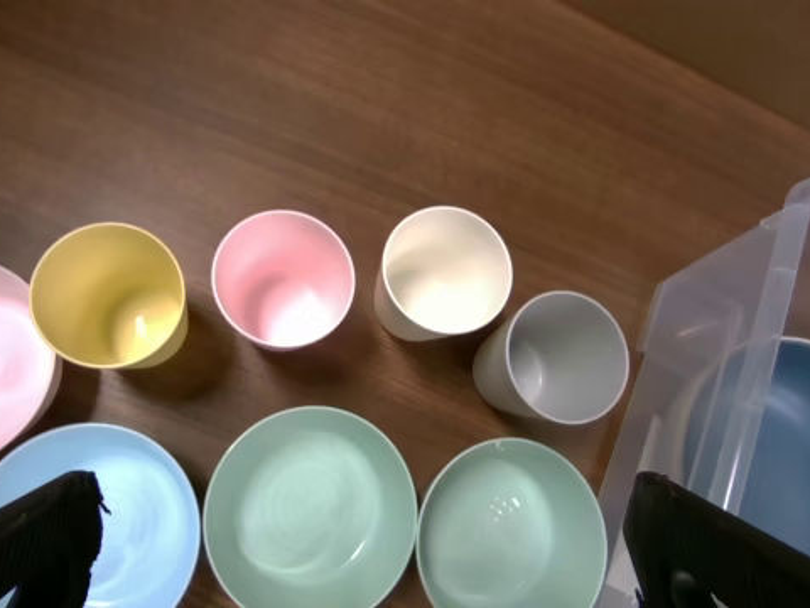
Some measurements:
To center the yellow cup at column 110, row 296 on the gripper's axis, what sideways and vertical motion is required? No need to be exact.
Shift 16 cm to the left and 8 cm down.
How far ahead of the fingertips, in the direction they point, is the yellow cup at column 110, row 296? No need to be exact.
It's 25 cm.
